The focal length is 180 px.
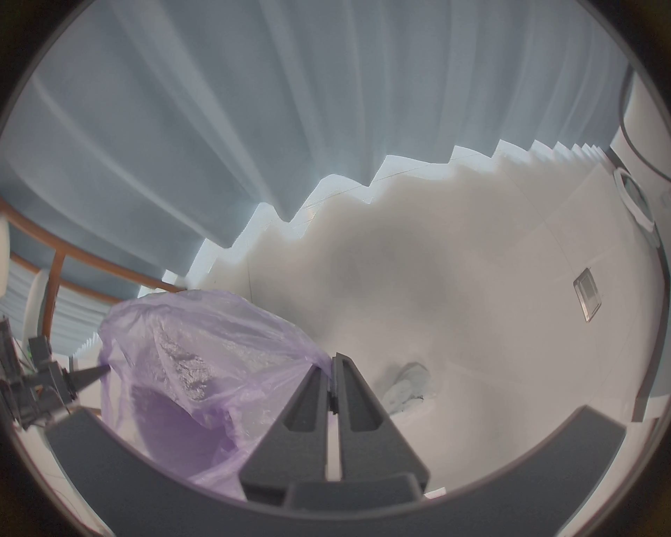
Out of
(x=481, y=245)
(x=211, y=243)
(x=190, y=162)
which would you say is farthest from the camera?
(x=211, y=243)

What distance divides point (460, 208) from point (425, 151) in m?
0.169

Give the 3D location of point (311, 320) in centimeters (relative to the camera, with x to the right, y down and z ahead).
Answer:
(-4.8, 10.6, 36.7)

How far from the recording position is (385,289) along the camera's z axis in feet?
1.168

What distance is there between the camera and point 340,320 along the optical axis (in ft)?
1.161

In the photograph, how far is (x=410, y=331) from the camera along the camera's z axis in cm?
31.6

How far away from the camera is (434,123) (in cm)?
30.3

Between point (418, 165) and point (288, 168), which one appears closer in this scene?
point (288, 168)

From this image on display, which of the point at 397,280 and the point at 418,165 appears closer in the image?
the point at 397,280

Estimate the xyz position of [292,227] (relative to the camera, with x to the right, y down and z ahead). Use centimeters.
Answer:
(-11.1, -11.3, 46.8)

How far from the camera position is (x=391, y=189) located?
443 millimetres

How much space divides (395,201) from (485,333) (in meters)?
0.359

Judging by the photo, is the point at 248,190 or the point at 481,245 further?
the point at 248,190

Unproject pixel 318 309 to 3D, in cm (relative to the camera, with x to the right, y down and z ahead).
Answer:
(-3.2, 8.4, 37.2)

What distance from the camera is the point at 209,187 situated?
1.050ft

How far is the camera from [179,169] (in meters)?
0.247

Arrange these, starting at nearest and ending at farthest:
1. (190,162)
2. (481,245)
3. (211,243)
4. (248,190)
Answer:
(190,162) < (481,245) < (248,190) < (211,243)

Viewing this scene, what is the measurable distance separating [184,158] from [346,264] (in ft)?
1.304

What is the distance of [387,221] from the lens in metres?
0.411

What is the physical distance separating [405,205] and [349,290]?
251 millimetres

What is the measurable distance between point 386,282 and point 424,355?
160mm

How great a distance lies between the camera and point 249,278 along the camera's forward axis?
441mm

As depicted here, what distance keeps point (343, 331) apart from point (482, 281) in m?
0.309
